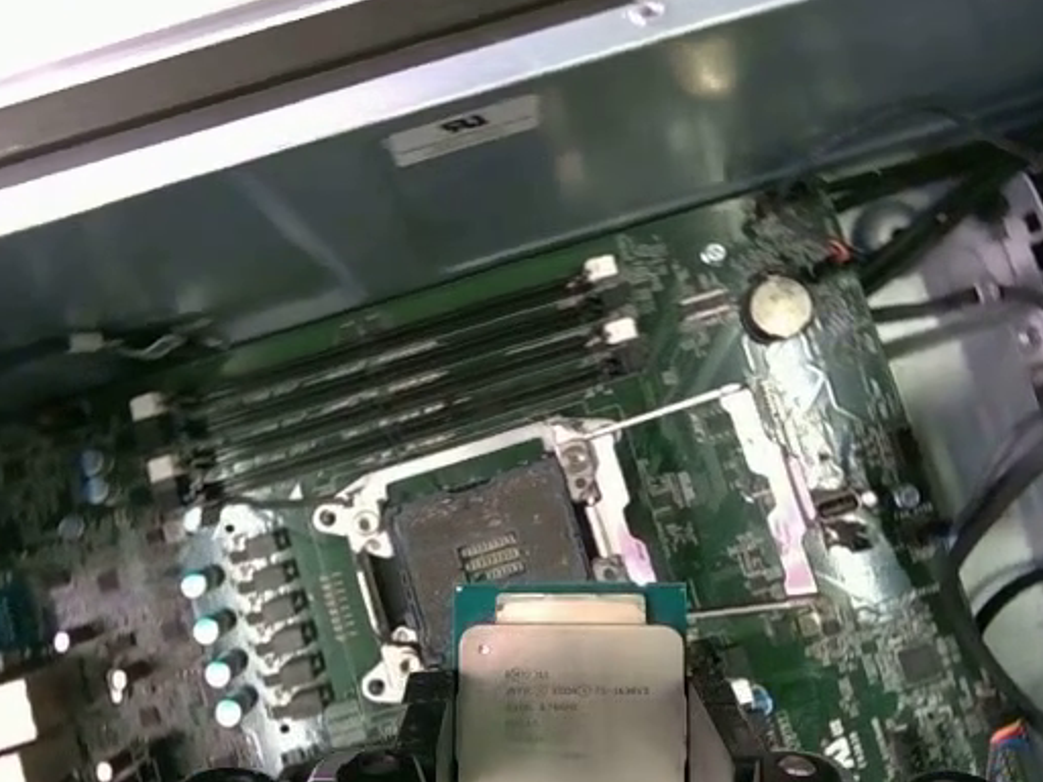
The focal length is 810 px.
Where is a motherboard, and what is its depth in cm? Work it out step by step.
Location: (239, 530)
Edges: (79, 702), (921, 466)
Span in pixels = √((921 − 79)² + (702 − 466)²) = 874 px
Physical span ≈ 28.2 cm
Depth = focal length × physical span / span in pixels = 810 × 28.2 / 874 = 26.1 cm
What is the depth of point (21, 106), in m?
0.118
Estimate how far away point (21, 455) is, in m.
0.264
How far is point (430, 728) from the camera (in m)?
0.130
